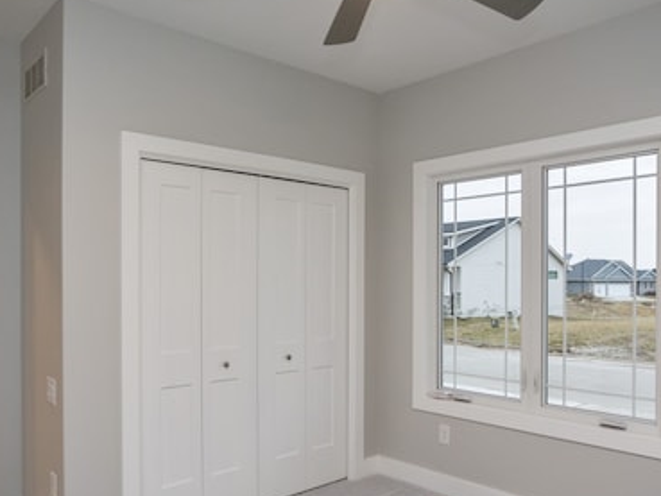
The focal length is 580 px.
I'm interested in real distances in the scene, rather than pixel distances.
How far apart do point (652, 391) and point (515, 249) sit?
1100 millimetres

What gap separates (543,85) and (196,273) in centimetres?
224

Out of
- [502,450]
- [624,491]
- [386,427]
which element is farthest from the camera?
[386,427]

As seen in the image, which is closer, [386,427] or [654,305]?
[654,305]

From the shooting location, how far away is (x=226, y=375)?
341cm

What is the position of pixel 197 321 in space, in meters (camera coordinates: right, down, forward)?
(-0.75, 0.43, 3.31)

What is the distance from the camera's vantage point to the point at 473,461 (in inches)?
139

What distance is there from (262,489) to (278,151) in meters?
2.12

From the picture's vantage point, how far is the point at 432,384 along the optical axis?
389 cm

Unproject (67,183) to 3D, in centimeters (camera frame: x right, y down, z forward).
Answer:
(-127, -30, 288)

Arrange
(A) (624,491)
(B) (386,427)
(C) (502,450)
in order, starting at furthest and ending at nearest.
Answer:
(B) (386,427), (C) (502,450), (A) (624,491)

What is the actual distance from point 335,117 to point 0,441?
9.41 feet

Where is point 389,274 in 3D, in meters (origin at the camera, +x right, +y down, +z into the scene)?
(0.43, 0.20, 4.15)

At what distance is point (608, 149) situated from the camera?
309cm

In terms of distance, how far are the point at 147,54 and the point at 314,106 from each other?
112 cm

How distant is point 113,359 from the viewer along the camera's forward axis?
2937 millimetres

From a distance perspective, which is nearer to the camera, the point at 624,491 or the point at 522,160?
the point at 624,491

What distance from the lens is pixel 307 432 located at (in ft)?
12.5

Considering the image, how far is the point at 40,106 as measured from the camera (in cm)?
319

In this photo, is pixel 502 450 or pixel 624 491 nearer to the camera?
pixel 624 491

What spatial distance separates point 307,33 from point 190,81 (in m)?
0.70

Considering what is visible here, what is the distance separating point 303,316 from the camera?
3.83m

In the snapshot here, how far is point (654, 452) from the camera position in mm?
2747
